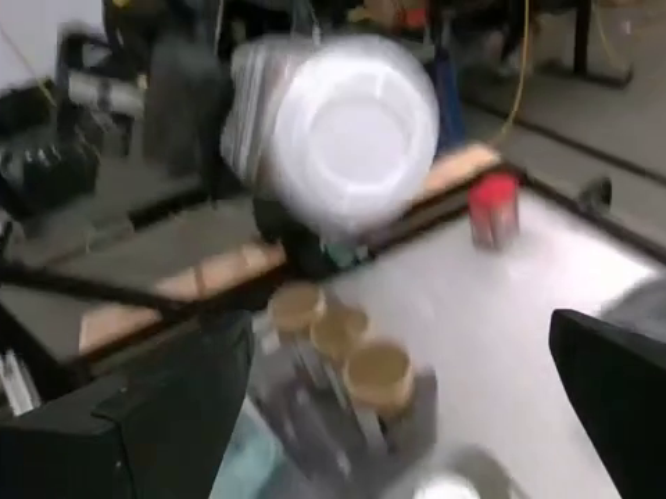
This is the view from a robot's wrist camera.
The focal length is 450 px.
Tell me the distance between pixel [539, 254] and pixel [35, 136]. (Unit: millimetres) 3394 millimetres
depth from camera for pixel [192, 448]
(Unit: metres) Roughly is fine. 0.08 metres
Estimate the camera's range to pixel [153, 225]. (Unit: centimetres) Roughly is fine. 95 centimetres
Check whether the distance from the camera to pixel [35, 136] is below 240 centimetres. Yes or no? no
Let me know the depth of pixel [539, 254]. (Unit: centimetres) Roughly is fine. 59 centimetres
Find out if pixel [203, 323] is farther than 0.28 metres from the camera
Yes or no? yes
